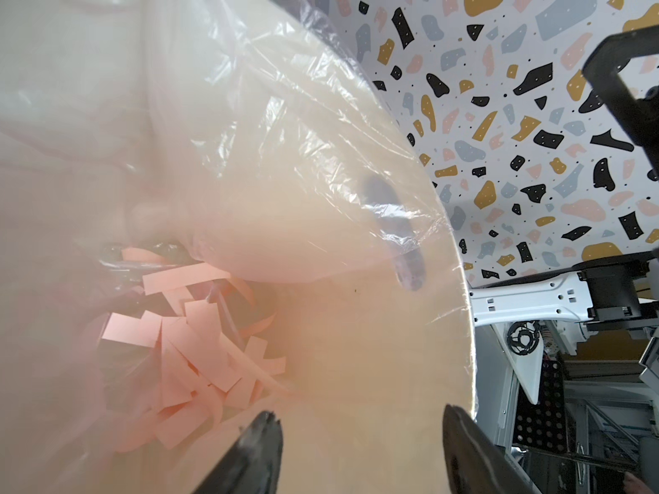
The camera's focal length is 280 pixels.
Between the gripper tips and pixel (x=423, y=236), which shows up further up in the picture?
pixel (x=423, y=236)

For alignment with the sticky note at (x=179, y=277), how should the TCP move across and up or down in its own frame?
left 17.6 centimetres / down 4.6 centimetres

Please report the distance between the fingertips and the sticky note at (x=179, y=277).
approximately 25.2 centimetres

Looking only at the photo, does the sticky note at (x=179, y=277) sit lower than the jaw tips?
no

